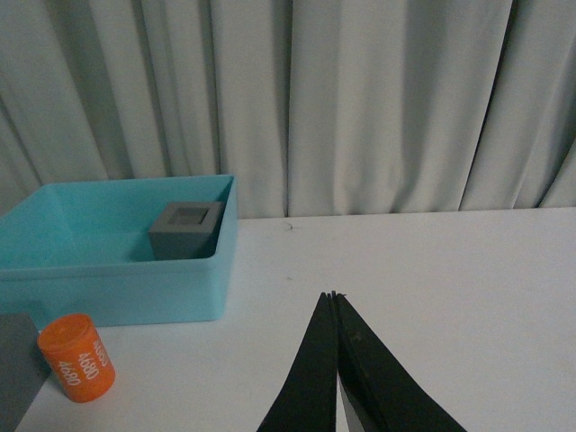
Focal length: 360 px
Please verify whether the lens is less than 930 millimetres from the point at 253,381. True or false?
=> True
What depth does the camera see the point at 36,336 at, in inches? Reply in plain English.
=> Measured from the camera, the point at 36,336 is 14.7 inches away.
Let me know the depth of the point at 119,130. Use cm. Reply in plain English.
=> From the viewpoint of this photo, the point at 119,130 is 59.2 centimetres away.
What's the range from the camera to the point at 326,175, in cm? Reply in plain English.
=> The distance between the lens and the point at 326,175 is 62.5 centimetres.
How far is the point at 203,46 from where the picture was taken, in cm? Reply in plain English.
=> The distance between the lens and the point at 203,46 is 51.1 centimetres.
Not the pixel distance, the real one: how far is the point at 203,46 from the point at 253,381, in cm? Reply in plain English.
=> A string stretched from the point at 203,46 to the point at 253,381 would measure 45.0 centimetres.
